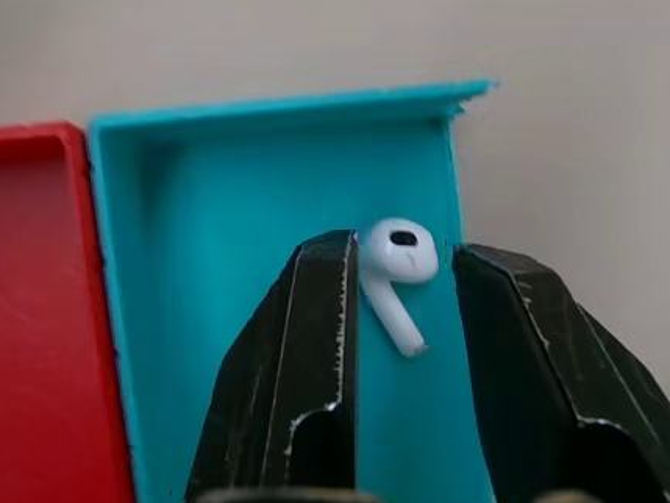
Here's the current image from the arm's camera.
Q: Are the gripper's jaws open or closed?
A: The gripper is open, with a gap between its jaws.
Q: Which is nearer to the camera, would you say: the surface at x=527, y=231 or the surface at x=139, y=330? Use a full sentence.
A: Of the two, the surface at x=527, y=231 and the surface at x=139, y=330, the one nearest the camera is the surface at x=139, y=330.
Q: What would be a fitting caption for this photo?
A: A robot gripper reaches toward a white earbud in a teal tray.
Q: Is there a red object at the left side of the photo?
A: Yes, there is.
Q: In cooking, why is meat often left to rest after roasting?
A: Resting helps the meat keep more of its juices when it is cut.
